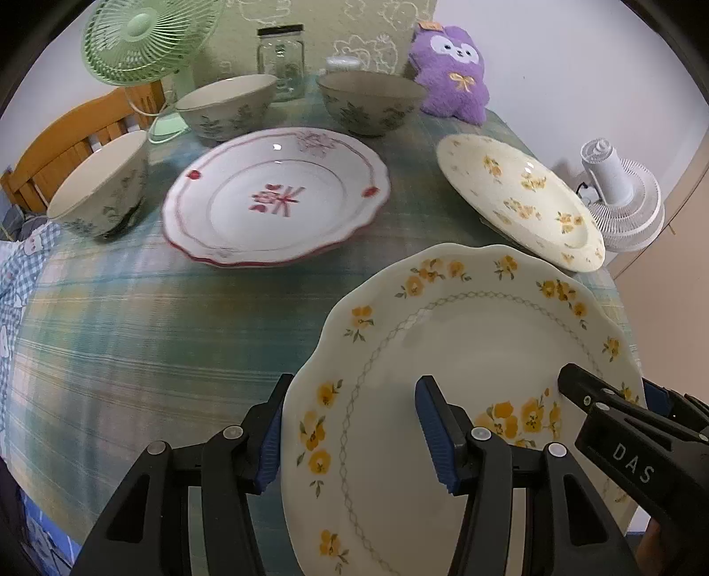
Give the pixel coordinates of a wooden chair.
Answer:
[66,142]

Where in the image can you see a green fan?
[142,40]

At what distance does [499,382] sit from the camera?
0.127 m

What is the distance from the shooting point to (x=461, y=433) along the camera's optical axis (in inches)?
2.92

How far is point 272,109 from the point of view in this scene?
314 mm

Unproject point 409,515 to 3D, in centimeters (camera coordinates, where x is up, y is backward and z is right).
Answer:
(-9.1, -9.3, 2.3)

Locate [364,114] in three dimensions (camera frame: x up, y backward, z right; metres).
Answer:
(0.193, -0.222, 0.006)

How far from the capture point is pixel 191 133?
10.92 inches

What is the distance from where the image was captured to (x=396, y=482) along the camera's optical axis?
0.326 ft

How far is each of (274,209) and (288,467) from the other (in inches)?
7.09

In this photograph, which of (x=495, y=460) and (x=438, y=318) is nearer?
(x=495, y=460)

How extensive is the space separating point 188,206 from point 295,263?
102mm

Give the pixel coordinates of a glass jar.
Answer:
(281, 58)

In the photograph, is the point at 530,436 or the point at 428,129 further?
the point at 428,129

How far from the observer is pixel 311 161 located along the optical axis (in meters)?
0.222

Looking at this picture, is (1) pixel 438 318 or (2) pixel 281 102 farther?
(2) pixel 281 102

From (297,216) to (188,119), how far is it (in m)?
0.192

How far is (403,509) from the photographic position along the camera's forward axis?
0.308ft

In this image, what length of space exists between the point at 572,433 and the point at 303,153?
0.982 ft

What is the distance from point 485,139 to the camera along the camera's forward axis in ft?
0.829
